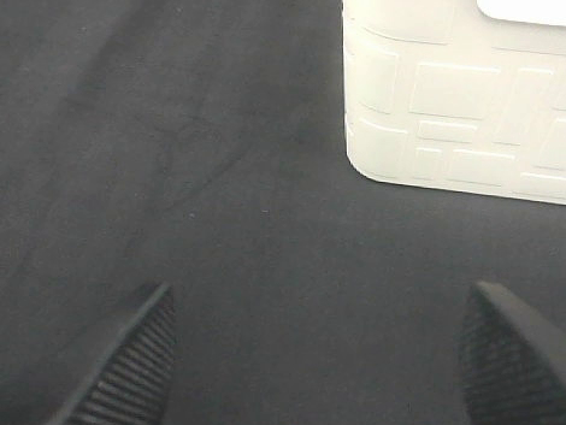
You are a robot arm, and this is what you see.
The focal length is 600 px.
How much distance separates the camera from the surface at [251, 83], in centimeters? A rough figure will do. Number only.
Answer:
52
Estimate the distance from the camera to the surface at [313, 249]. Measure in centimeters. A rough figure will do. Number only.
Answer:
42
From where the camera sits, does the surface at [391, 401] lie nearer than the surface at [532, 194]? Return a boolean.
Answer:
true
